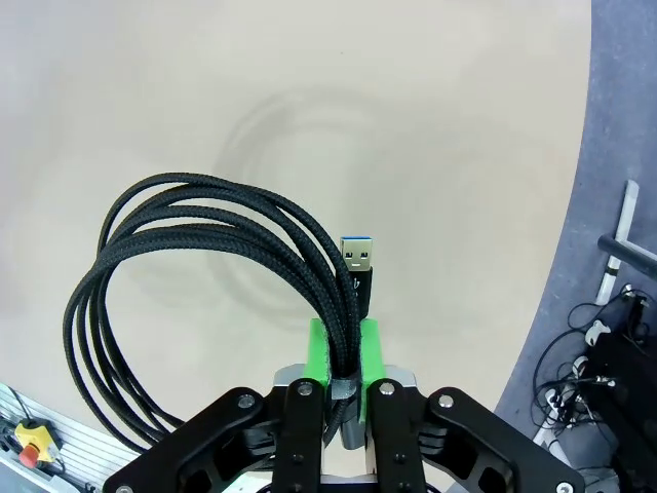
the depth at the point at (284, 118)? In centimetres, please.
About 23.6 centimetres.

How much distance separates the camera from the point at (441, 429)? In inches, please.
About 3.6 inches.

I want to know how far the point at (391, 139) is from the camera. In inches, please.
About 9.3 inches.

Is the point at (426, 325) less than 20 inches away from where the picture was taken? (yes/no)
Yes.

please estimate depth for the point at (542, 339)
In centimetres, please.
About 125.6 centimetres.

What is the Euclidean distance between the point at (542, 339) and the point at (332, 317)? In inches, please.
About 56.3 inches.

